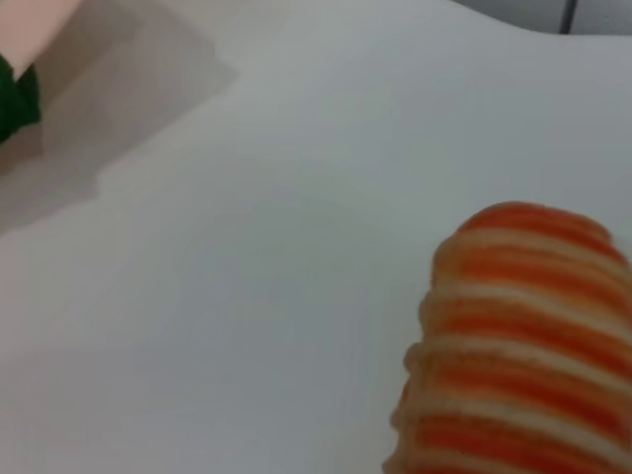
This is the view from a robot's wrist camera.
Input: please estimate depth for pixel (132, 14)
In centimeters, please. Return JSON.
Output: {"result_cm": 35.4}
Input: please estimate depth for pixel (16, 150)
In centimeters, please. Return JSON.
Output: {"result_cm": 31.2}
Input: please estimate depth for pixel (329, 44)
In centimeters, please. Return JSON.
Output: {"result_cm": 33.1}
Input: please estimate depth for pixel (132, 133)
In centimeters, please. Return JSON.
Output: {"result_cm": 31.2}
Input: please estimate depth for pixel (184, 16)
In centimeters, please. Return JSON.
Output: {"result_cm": 35.0}
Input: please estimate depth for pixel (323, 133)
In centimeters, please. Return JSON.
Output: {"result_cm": 30.4}
